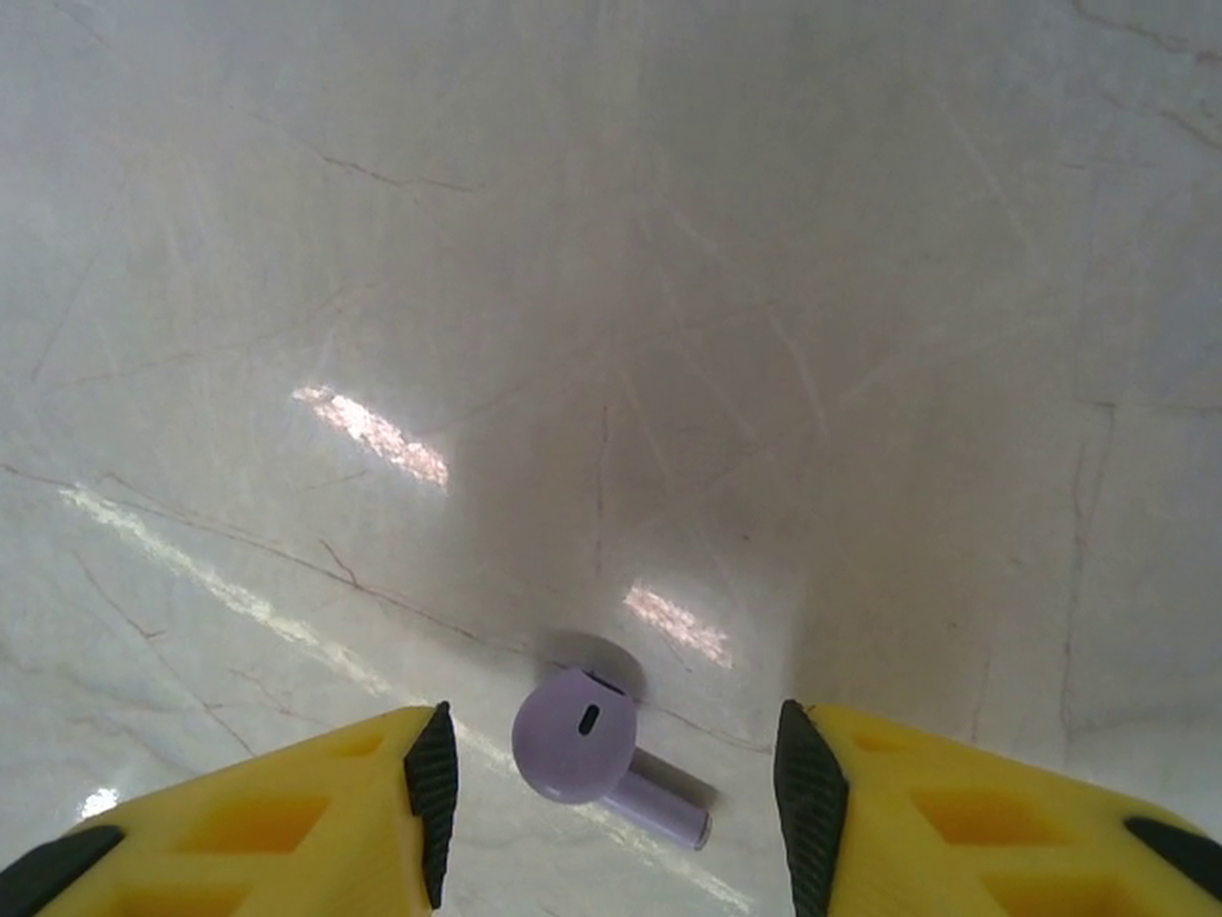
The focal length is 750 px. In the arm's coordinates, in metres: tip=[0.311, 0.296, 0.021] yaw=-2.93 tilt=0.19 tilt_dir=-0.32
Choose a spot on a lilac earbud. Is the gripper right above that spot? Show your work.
Lilac earbud: pixel (575, 726)
Where the gripper would land: (615, 737)
Offset right in the picture ≈ -0.005 m
Offset up in the picture ≈ 0.001 m
Picture right, in the arm's axes = (cos(yaw), sin(yaw)) = (cos(-2.93), sin(-2.93)) = (-0.978, -0.210)
Picture up, in the arm's axes = (-sin(yaw), cos(yaw)) = (0.210, -0.978)
Move = offset right · picture right + offset up · picture up = -0.005 · (-0.978, -0.210) + 0.001 · (0.210, -0.978) = (0.005, 0.000) m
Target = tip + move = (0.311, 0.296) + (0.005, 0.000) = (0.316, 0.296) m
Length of the move = √(0.005² + 0.000²) = 0.005 m
Lined up (within 0.02 m)? 0.005 < 0.02, so yes
